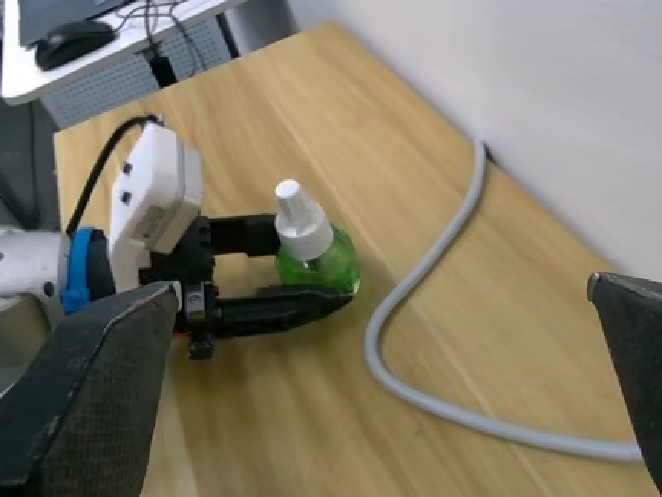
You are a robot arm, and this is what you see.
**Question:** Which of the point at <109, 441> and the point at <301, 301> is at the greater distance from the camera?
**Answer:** the point at <301, 301>

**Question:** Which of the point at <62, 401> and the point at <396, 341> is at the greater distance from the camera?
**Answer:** the point at <396, 341>

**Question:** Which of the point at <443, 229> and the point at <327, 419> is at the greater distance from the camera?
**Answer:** the point at <443, 229>

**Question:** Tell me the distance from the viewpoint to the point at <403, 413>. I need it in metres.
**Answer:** about 0.310 metres

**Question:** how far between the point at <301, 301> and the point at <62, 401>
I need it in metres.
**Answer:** about 0.269 metres

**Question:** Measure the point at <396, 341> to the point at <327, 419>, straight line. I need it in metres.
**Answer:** about 0.058 metres

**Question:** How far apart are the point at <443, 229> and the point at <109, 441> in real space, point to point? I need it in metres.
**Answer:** about 0.330 metres

